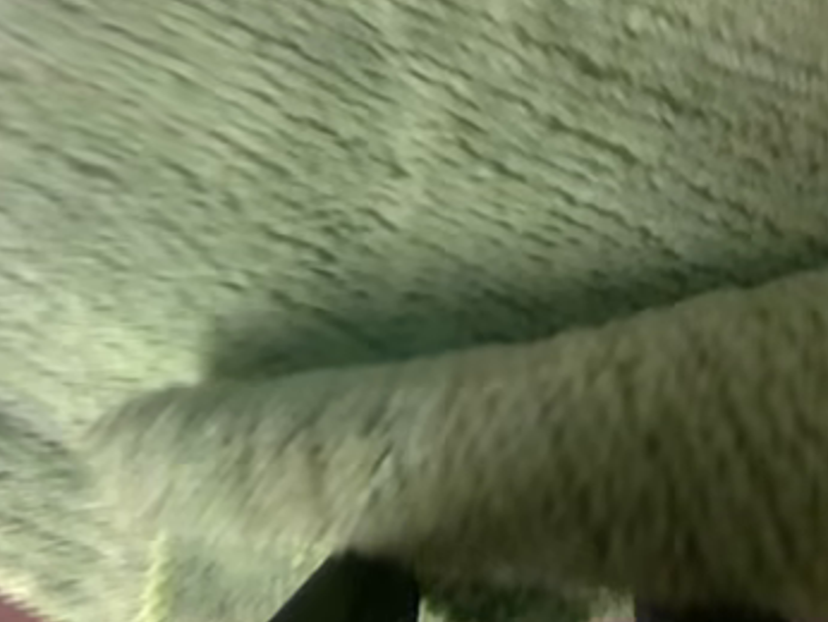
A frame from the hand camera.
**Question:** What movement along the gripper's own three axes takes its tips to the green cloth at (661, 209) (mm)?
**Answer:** right 17 / up 41 / forward 15

